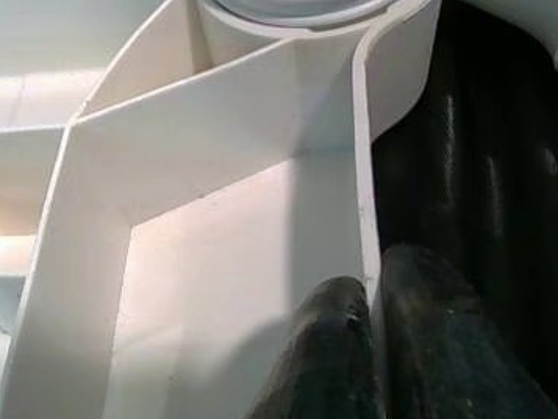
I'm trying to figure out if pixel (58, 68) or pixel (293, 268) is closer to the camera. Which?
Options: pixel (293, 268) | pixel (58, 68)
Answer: pixel (293, 268)
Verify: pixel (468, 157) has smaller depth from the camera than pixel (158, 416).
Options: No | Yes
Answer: No
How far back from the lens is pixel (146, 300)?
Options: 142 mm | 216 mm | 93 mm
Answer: 142 mm
